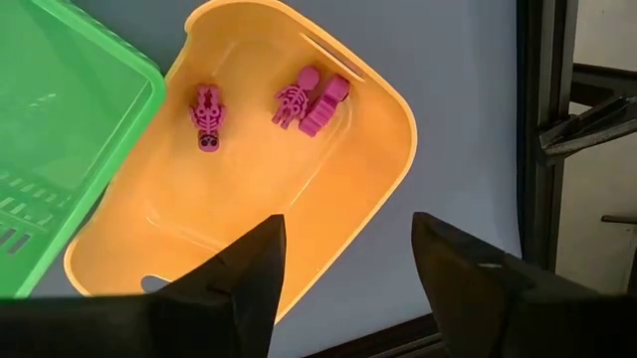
Measured from the camera, the spot at column 515, row 251 is 0.260m away.
Measured from the camera, the spot at column 269, row 275 is 0.083m away.
Measured from the camera, the spot at column 464, row 109 is 0.198m away.
Measured from the camera, the spot at column 110, row 25 is 0.151m away.
Measured from the camera, the spot at column 542, row 135 is 0.191m away.
Measured from the camera, the spot at column 568, row 119 is 0.189m away.
From the viewpoint of this photo, the spot at column 23, row 226 is 0.183m away.
